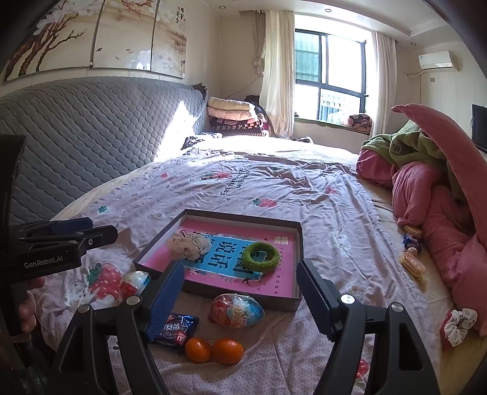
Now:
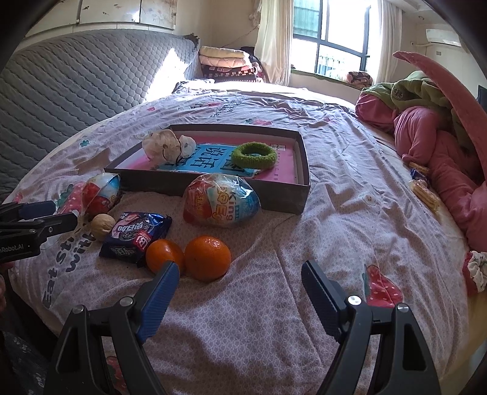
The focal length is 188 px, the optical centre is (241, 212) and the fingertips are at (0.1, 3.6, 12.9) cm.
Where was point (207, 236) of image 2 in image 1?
[228, 339]
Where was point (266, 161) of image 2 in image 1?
[270, 266]
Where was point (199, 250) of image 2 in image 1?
[223, 349]
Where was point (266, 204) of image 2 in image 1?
[268, 308]
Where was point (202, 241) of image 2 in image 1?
[224, 343]
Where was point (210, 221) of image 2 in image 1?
[229, 326]
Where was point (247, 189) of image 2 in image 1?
[255, 305]
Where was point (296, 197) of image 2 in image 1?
[291, 304]
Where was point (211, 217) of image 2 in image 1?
[229, 325]
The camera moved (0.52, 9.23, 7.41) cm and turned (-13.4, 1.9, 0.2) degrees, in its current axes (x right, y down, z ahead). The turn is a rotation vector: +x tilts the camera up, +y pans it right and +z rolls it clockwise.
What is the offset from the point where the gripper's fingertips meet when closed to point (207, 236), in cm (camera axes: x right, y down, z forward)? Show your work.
Match in image 1: (228, 339)
Lens distortion: too large to triangulate
Estimated depth ≈ 15.7 cm
Right of the camera = (x − centre x) × depth / focal length = (207 − 241) × 15.7 / 188 = -2.8 cm
Down from the camera = (y − centre y) × depth / focal length = (236 − 212) × 15.7 / 188 = 2.0 cm
Offset = (right, down, depth) − fingertips = (-2.8, 2.0, 15.7) − (0.1, 3.6, 12.9) = (-2.9, -1.6, 2.8) cm
Between the fingers? no
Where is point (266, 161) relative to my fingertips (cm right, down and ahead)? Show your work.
Match in image 1: (270, 266)
Lens distortion: too large to triangulate
Estimated depth ≈ 26.1 cm
Right of the camera ≈ 3.5 cm
Down from the camera ≈ -7.4 cm
Offset = (right, down, depth) − fingertips = (3.5, -7.4, 26.1) − (0.1, 3.6, 12.9) = (3.4, -11.0, 13.2) cm
Between the fingers? no
